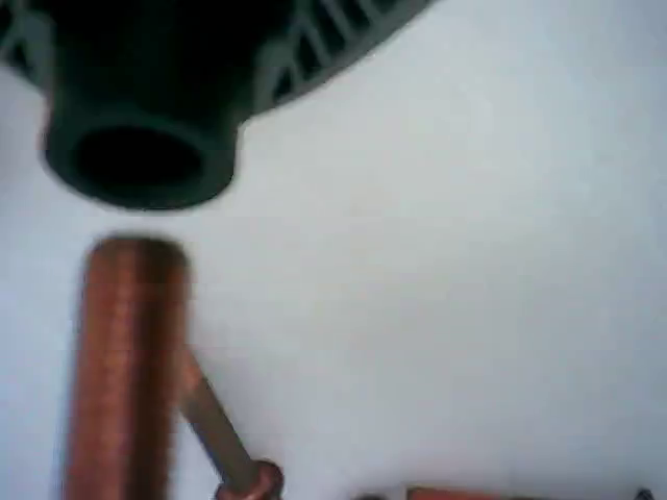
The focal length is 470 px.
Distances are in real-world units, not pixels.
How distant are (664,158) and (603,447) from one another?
18.3cm

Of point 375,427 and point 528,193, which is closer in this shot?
point 375,427

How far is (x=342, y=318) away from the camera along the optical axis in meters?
0.26

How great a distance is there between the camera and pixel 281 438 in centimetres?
21.2

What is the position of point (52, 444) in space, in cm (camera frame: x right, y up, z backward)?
(-11.8, -8.7, -20.4)

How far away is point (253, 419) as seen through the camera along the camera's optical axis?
0.22 metres

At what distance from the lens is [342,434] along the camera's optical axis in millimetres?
214

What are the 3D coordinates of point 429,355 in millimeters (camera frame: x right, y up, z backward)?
(52, -58, -243)

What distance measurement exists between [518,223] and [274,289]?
158 millimetres

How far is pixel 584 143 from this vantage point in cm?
30.4

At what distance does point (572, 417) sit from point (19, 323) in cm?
27.6

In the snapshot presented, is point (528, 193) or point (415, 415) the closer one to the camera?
point (415, 415)

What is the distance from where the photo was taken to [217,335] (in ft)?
0.81

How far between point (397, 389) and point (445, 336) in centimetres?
4.1

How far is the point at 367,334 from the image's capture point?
25.0cm

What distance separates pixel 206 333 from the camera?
0.25 metres
